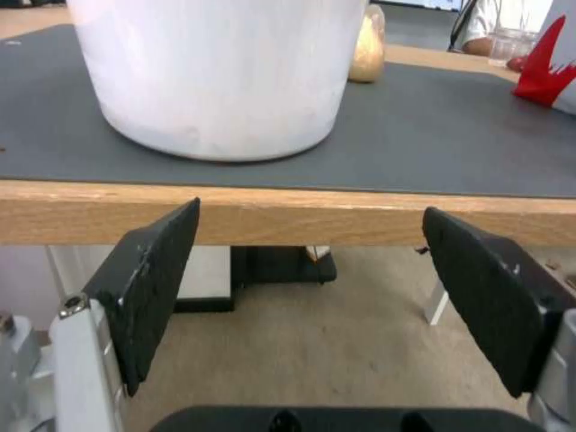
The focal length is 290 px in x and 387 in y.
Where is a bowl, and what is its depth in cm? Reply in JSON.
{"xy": [222, 78], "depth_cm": 17.3}
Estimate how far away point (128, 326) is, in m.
0.077
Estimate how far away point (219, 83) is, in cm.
17.3
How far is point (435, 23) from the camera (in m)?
2.904
